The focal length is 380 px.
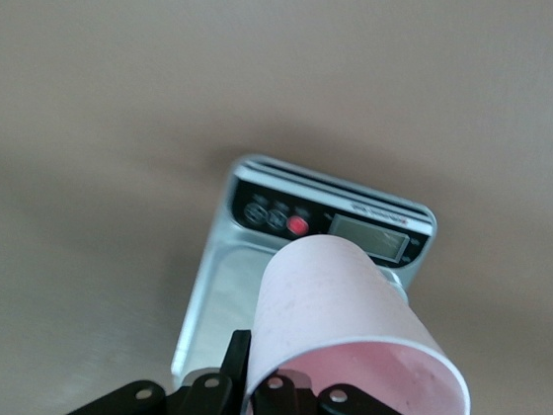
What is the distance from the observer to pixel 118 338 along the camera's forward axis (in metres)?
0.32

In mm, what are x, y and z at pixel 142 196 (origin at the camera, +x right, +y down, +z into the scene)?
(-95, -8, 272)

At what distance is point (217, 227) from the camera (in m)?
0.27

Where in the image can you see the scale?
[218, 300]

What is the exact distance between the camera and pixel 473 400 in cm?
36.6

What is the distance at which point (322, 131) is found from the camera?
259 mm

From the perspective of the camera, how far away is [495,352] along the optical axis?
34.3 centimetres

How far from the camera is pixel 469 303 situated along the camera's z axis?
32.1 centimetres

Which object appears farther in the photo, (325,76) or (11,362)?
(11,362)

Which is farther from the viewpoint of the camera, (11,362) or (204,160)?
(11,362)

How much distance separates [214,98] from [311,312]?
168 millimetres

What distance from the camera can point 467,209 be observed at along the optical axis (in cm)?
28.7

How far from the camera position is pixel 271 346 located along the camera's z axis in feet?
0.41

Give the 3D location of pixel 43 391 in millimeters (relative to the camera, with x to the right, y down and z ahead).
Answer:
(-208, 165, 338)

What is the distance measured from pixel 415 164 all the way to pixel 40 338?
329 mm

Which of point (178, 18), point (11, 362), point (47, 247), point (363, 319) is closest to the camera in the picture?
point (363, 319)

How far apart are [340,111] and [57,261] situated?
0.774ft
